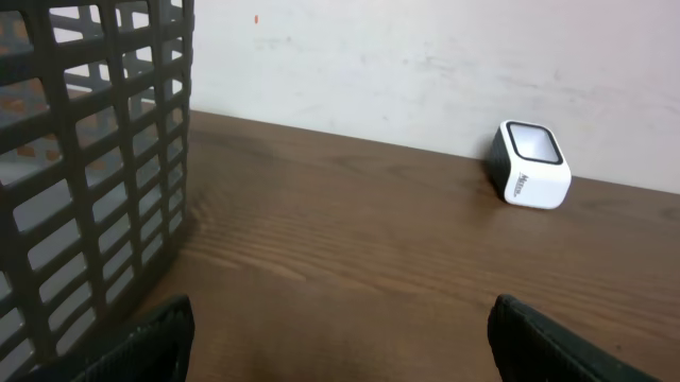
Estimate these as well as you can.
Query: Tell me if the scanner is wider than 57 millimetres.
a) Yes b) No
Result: a
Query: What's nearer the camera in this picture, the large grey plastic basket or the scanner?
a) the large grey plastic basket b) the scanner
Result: a
